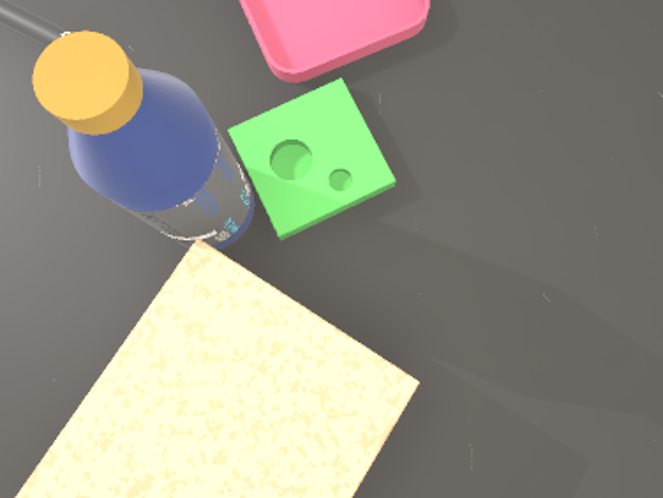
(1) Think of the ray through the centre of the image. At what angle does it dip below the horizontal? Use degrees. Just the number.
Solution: 80
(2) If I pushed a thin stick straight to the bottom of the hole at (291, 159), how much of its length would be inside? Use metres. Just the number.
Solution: 0.010
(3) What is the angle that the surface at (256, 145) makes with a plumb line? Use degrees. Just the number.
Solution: 90
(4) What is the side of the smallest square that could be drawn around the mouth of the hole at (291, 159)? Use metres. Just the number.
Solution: 0.026
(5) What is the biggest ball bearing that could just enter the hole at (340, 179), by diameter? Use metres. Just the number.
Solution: 0.014
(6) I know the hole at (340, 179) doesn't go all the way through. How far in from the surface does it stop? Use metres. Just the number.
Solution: 0.006
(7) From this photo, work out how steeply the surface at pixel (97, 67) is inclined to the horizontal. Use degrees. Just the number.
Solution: 0
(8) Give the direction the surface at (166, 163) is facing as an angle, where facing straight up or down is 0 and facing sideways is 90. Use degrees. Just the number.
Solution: 66
